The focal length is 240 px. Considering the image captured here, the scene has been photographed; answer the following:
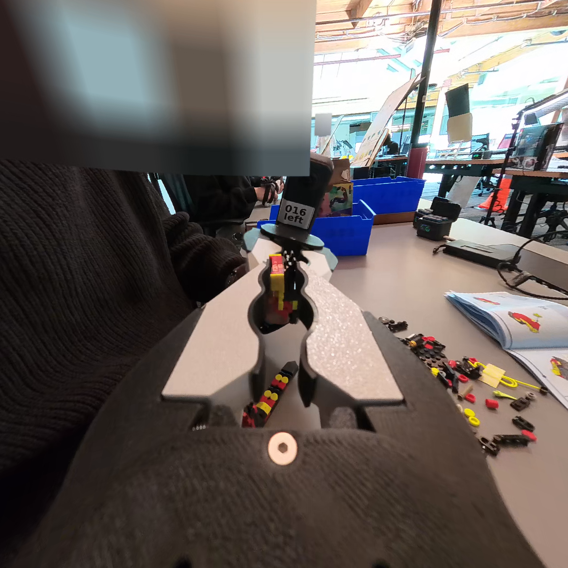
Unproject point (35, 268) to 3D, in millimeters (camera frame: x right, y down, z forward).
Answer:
(-172, -11, 165)

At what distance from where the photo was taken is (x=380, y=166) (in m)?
4.25

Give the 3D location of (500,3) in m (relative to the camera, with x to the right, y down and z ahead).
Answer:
(3.840, -4.986, 4.234)

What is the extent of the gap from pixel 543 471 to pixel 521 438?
2.2 centimetres

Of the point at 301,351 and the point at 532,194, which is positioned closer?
the point at 301,351

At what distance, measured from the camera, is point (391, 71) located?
4992mm

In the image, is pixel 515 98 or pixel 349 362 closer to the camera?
pixel 349 362

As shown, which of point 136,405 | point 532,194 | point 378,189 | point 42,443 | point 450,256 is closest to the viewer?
point 136,405

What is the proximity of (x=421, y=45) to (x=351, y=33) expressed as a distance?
137.4 centimetres

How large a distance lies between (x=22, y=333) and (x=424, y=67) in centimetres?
188.4

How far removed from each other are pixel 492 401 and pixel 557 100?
2263 mm

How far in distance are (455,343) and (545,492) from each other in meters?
0.16

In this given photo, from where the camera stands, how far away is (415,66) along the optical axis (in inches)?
189.70

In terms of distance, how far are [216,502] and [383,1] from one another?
22.841 ft

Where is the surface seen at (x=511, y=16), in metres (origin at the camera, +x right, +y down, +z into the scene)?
(4.364, -5.130, 4.569)

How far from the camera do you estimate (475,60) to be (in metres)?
4.79

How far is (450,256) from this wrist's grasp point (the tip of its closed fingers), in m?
0.56

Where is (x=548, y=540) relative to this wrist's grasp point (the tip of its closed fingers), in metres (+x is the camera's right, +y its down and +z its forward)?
(0.173, 0.182, 0.003)

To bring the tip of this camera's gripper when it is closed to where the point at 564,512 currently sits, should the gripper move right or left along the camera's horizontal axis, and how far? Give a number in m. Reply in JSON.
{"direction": "right", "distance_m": 0.196}

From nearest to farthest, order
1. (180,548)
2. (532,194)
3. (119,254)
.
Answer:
(180,548), (119,254), (532,194)

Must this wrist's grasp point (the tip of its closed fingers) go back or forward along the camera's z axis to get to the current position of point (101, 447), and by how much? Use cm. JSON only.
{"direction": "back", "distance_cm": 9.9}

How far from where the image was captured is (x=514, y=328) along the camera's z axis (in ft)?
0.97

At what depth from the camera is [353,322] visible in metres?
0.09

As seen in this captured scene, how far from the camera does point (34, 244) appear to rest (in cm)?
16.6

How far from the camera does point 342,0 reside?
4180mm

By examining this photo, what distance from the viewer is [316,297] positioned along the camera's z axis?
10.1 cm
